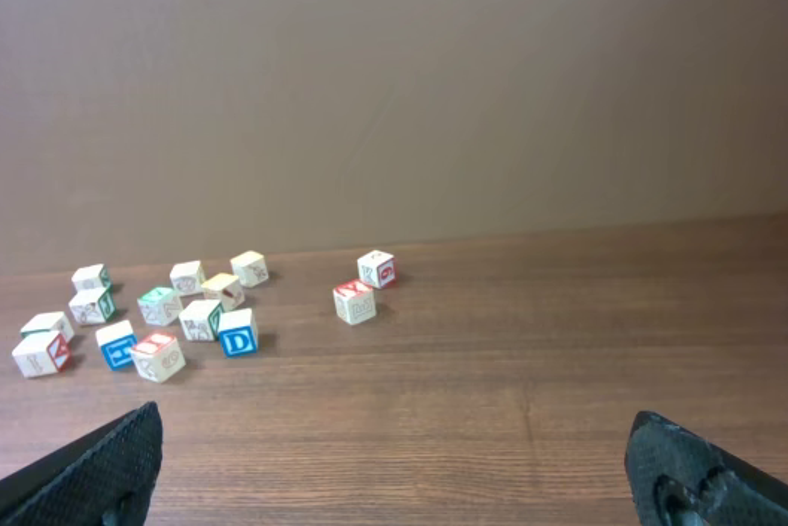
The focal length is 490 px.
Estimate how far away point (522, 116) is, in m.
0.562
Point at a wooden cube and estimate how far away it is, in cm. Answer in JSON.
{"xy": [43, 355], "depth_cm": 44.1}
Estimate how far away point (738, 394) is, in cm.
33.5
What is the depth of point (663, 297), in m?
0.455
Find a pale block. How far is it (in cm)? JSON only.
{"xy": [155, 353], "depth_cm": 41.4}
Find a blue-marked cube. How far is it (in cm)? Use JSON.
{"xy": [239, 325], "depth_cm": 43.7}
